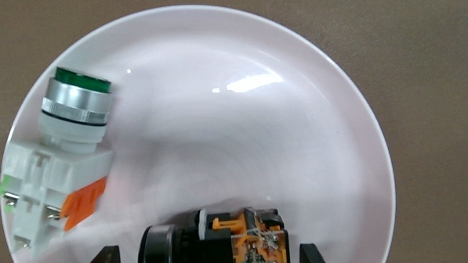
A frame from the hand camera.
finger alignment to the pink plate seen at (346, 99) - Right: 63 millimetres, then up: 80 millimetres.
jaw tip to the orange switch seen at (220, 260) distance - 30 millimetres.
